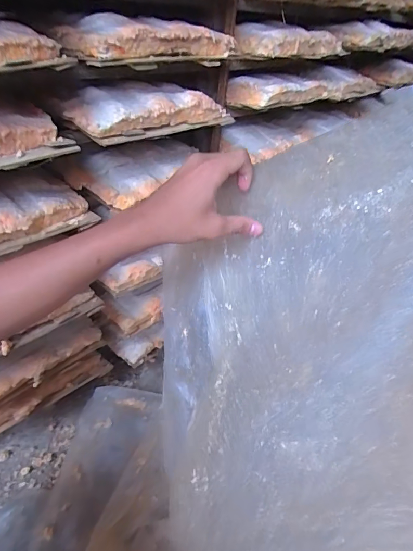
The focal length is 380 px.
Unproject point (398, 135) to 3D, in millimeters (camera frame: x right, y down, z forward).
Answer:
(122, -89, 244)

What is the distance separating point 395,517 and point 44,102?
607 mm

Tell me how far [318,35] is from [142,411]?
27.21 inches

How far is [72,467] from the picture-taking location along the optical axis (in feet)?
1.935

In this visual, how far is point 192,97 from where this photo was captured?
1.673 feet

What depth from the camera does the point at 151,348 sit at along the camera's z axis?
71.2 cm

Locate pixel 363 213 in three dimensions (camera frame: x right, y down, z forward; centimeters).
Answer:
(11.4, -4.5, 27.9)

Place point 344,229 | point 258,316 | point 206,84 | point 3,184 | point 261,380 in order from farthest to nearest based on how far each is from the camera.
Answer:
point 206,84 → point 3,184 → point 258,316 → point 261,380 → point 344,229

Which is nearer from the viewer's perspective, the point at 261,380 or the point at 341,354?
the point at 341,354

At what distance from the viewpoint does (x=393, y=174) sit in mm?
257

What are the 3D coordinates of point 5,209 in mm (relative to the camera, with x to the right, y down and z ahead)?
(-229, -76, 438)

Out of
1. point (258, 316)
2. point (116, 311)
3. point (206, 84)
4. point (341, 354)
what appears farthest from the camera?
point (116, 311)

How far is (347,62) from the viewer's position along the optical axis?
0.767 meters

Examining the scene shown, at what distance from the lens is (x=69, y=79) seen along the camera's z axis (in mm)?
477

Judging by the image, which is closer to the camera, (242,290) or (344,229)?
(344,229)

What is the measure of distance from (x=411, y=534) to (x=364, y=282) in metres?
0.309

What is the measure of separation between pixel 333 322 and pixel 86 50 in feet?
1.263

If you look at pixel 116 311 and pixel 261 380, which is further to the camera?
pixel 116 311

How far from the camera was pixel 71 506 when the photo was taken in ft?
1.813

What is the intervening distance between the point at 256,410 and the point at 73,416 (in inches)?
19.31

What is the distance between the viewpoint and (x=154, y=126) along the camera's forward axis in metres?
0.500

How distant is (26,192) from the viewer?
18.73 inches

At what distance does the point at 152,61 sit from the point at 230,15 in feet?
0.696
